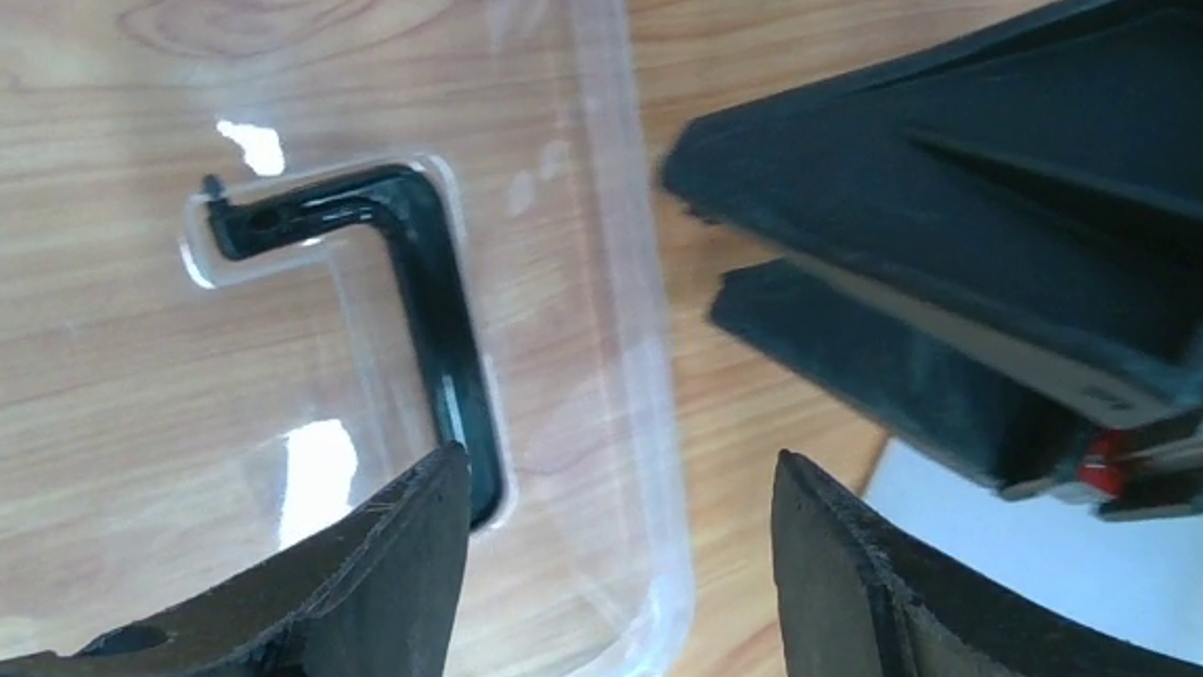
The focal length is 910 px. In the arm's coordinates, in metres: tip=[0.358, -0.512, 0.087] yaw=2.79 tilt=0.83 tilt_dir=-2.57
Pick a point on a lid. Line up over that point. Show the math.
Lid: at (61, 407)
Spot straight below the gripper: (447, 375)
Gap right in the image ≈ -0.075 m
Gap up in the image ≈ 0.003 m
Image right, in the arm's axes = (cos(yaw), sin(yaw)) = (cos(2.79), sin(2.79)) = (-0.939, 0.344)
Image up, in the arm's axes = (-sin(yaw), cos(yaw)) = (-0.344, -0.939)
Move = gap right × image right + gap up × image up = -0.075 × (-0.939, 0.344) + 0.003 × (-0.344, -0.939) = (0.069, -0.029) m
Goal = tip + move = (0.358, -0.512) + (0.069, -0.029) = (0.427, -0.541) m
Distance to move = √(0.069² + (-0.029)²) = 0.075 m
Lined up to begin with (within 0.02 m)? 0.075 ≥ 0.02, so no
